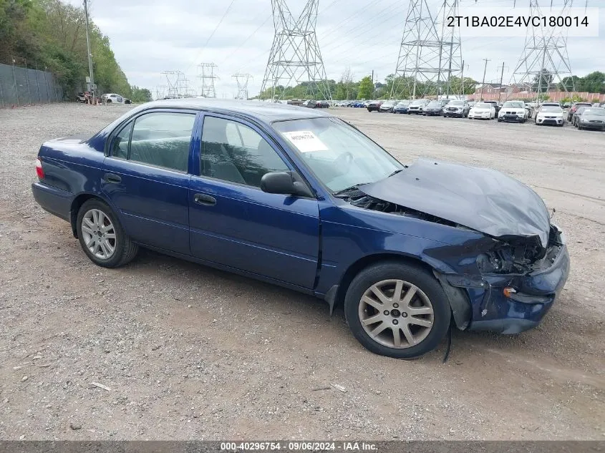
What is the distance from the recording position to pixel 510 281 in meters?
3.21

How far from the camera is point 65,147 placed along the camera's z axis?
498 centimetres

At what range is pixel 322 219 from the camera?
11.6 feet

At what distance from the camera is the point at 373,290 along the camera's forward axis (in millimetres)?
3418

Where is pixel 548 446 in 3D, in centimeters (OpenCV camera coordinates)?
(135, 120, 266)

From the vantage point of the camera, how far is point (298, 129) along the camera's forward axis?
13.5 ft

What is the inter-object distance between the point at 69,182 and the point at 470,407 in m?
4.14

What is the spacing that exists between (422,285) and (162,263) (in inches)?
114

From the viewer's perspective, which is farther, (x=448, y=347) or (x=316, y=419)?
(x=448, y=347)

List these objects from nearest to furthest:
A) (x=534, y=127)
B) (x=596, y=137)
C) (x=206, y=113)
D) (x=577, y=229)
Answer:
1. (x=206, y=113)
2. (x=577, y=229)
3. (x=596, y=137)
4. (x=534, y=127)

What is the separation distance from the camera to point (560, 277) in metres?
3.43

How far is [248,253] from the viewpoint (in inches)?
154

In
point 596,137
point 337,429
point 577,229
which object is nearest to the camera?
point 337,429

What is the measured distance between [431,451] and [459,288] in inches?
42.2

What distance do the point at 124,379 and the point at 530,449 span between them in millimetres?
2448

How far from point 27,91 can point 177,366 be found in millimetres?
42983

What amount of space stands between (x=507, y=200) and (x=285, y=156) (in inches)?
67.9

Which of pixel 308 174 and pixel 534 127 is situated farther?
pixel 534 127

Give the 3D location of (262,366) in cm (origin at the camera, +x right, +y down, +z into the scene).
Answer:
(-28, 96, 334)

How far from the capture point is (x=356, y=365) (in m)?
3.38

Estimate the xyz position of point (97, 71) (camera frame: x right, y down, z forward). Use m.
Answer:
(-30.80, -23.37, 73.12)

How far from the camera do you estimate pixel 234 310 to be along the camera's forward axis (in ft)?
13.5
